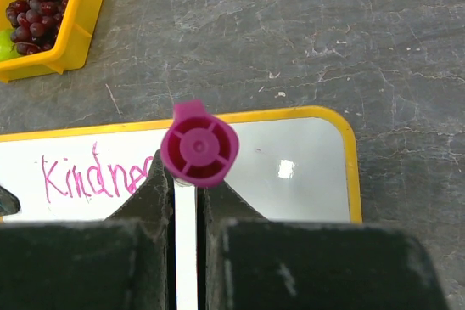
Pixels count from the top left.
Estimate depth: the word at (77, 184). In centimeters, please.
Its depth is about 25.5 cm.

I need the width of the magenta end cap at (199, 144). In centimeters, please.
1.8 cm wide.

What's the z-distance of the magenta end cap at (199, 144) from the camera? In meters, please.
0.083 m, roughly.

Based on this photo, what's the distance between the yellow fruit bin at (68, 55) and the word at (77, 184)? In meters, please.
Looks like 0.287 m.

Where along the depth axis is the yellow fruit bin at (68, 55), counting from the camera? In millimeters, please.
It's 485 mm away.

